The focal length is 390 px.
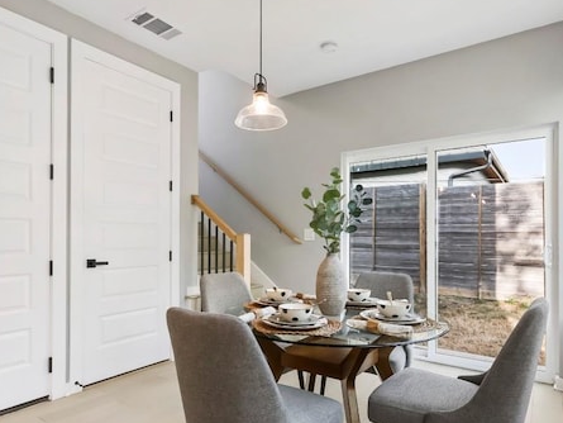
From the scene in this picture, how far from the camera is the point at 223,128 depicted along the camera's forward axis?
197 inches

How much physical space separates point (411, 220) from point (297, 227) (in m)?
1.15

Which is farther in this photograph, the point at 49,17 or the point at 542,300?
the point at 49,17

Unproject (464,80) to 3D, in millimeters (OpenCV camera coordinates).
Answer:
(1508, -1077, 3420)

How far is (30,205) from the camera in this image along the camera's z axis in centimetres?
250

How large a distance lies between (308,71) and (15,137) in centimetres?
252

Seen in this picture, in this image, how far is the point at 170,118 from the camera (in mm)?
3486

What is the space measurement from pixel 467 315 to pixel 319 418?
2446mm

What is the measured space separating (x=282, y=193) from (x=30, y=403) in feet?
9.65

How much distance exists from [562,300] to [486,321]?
59cm

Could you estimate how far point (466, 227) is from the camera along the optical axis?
11.3 ft

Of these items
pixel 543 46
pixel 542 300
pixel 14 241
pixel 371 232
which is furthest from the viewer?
pixel 371 232

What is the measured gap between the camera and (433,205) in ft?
11.7

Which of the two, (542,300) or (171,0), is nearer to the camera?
(542,300)

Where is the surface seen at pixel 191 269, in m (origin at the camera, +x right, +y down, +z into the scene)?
(-0.85, 0.54, 3.64)

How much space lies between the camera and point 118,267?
3017 mm

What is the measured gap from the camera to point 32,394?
8.05 feet

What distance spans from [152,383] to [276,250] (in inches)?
77.8

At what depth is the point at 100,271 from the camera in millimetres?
2890

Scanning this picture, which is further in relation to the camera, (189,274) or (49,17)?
(189,274)

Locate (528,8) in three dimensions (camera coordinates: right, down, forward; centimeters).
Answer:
(168, -138, 288)

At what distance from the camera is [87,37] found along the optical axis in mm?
2914

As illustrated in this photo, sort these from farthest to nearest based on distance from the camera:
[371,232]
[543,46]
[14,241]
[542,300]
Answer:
[371,232]
[543,46]
[14,241]
[542,300]
